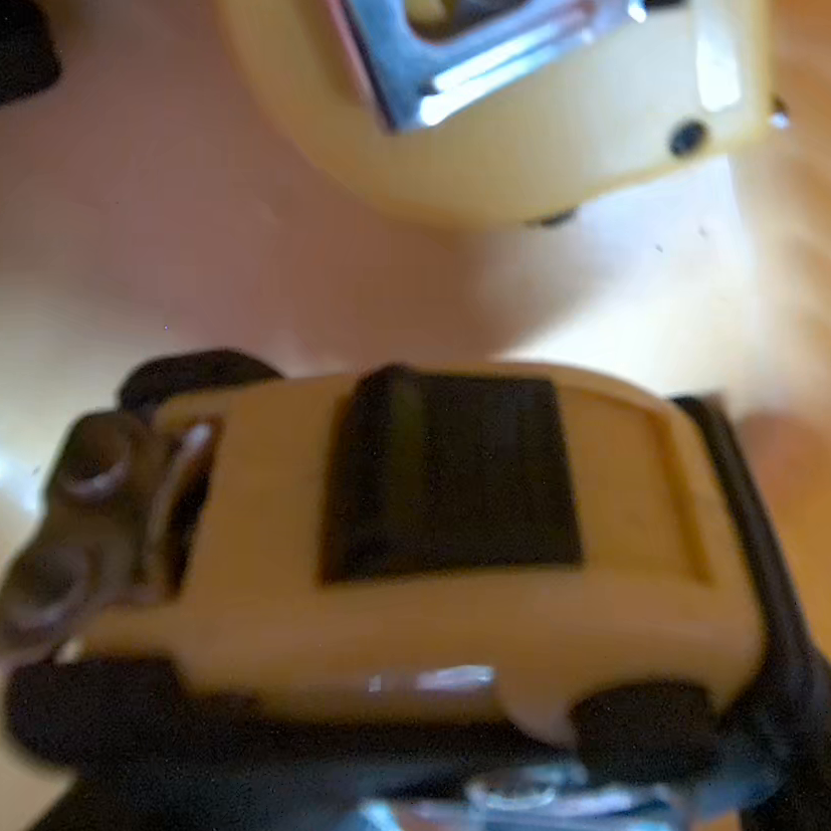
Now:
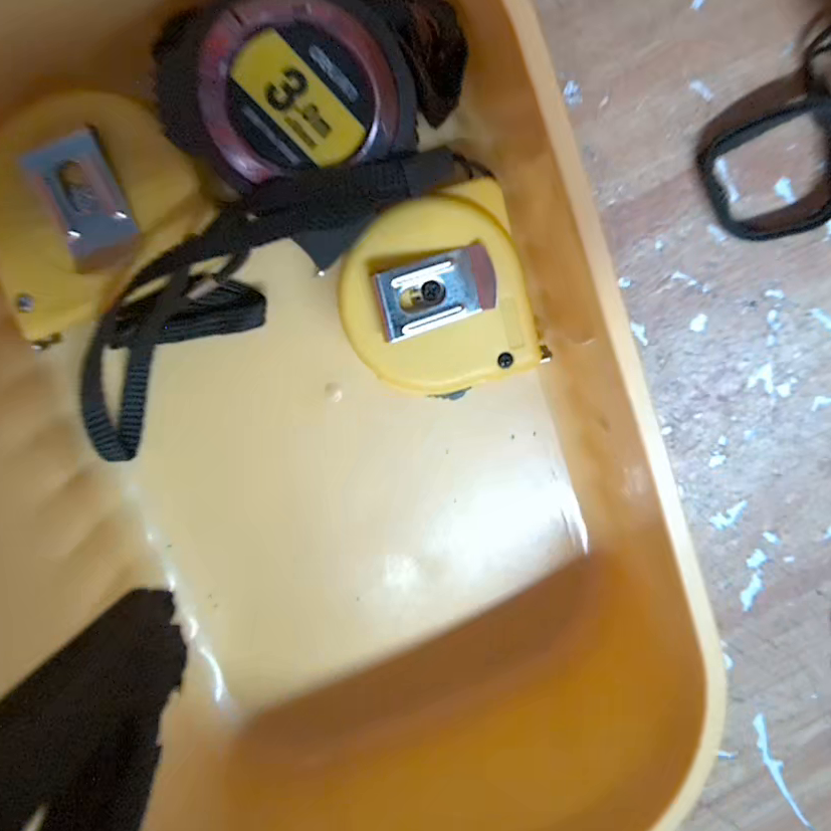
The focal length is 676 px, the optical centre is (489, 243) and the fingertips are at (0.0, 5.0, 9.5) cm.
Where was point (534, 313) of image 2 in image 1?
[769, 7]
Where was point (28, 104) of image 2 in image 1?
out of view
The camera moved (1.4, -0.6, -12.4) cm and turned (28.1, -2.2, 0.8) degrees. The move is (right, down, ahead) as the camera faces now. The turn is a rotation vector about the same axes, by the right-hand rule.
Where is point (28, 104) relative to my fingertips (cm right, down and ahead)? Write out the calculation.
Match in image 1: out of view, so can't triangulate
Depth ≈ 18.1 cm
Right of the camera ≈ -12.4 cm
Down from the camera ≈ -3.5 cm
Offset = (right, down, depth) - fingertips = (-12.4, -3.5, 18.1) - (0.0, 5.0, 9.5) = (-12.4, -8.5, 8.6) cm
Would closing now pinch that exact spot? no
